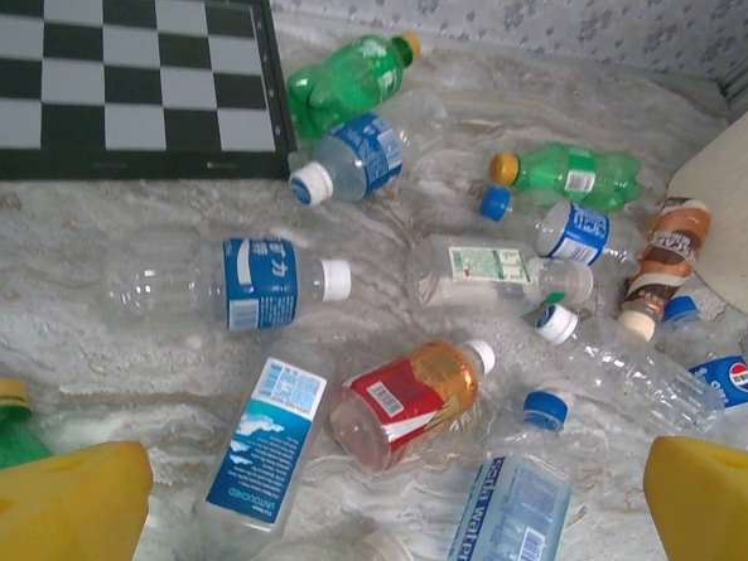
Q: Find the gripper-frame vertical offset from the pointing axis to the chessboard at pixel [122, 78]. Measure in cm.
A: up 5.0
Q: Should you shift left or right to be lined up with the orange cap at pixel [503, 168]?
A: right
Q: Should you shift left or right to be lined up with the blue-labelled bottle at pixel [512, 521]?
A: right
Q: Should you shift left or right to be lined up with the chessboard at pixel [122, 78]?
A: left
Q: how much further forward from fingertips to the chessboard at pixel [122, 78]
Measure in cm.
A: 33.6
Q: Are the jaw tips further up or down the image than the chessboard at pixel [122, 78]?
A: Down.
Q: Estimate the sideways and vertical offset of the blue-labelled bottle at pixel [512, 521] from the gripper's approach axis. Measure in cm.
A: right 7.7, then down 20.3
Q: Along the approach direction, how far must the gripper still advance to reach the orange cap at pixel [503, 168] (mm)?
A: 400
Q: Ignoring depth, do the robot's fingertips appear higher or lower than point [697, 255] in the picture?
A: Lower.
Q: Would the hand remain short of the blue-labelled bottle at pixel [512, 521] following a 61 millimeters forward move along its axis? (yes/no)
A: Yes.
